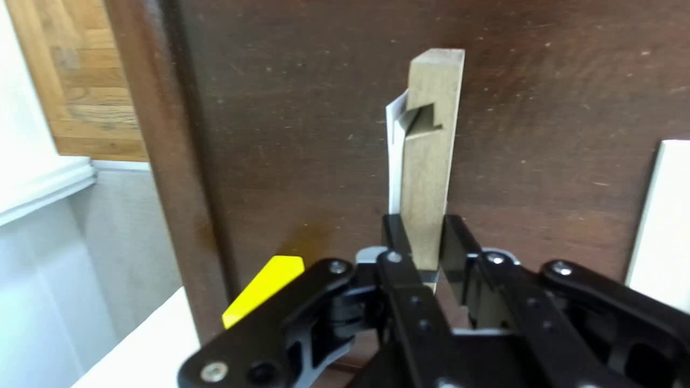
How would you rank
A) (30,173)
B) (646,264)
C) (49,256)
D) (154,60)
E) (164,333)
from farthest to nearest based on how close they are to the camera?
(49,256) > (30,173) > (164,333) > (154,60) > (646,264)

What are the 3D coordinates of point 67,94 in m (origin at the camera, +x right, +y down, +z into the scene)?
(-0.889, -0.322, 1.255)

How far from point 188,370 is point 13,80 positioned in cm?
154.8

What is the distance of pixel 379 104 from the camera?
0.882 ft

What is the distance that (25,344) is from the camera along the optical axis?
1.330 m

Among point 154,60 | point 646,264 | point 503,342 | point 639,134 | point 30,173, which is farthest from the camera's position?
point 30,173

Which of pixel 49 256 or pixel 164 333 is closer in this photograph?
pixel 164 333

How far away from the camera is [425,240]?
17.5cm

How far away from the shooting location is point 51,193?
1234 millimetres

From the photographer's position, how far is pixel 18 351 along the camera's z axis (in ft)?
4.307

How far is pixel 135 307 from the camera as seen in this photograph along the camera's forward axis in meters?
1.586

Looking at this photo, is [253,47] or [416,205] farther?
[253,47]

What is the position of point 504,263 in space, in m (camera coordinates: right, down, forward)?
(0.050, 0.022, 0.125)

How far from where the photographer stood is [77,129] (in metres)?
1.303

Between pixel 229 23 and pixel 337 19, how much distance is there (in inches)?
3.10

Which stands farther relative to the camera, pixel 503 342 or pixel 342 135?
pixel 342 135

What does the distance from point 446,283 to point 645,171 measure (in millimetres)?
149

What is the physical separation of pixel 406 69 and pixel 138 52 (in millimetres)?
188

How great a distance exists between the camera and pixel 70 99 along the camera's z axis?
4.133 feet

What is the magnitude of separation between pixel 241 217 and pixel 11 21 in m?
1.365

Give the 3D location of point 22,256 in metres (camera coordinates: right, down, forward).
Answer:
(-1.061, 0.199, 1.292)

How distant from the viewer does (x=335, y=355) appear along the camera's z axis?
0.118m

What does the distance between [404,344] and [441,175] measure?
0.092 m
